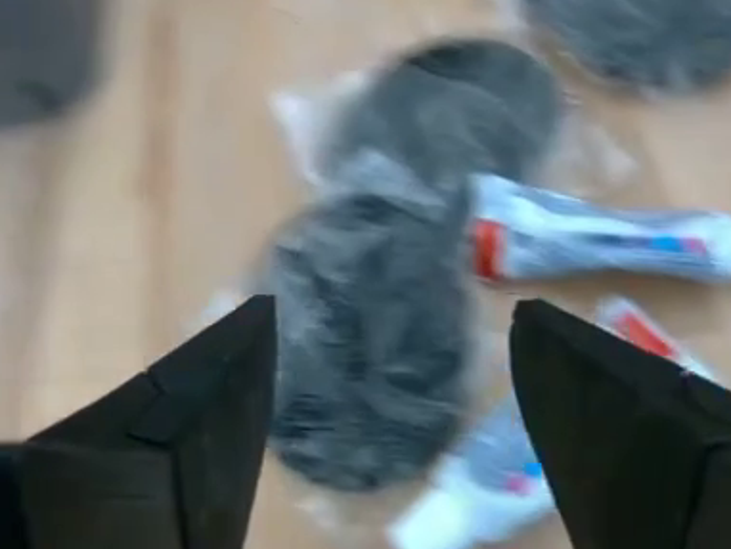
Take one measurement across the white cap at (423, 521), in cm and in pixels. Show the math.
True span: about 2.0 cm
Edges: (397, 521), (469, 521)
Apparent span = 469 - 397 = 72 px
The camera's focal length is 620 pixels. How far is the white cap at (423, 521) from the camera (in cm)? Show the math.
Depth = focal length * true span / apparent span = 620 * 2.0 / 72 = 17.2 cm
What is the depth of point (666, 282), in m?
0.196
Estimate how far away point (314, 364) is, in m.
0.193
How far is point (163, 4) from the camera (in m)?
0.305
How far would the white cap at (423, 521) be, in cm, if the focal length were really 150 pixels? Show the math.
Depth = focal length * true span / apparent span = 150 * 2.0 / 72 = 4.2 cm
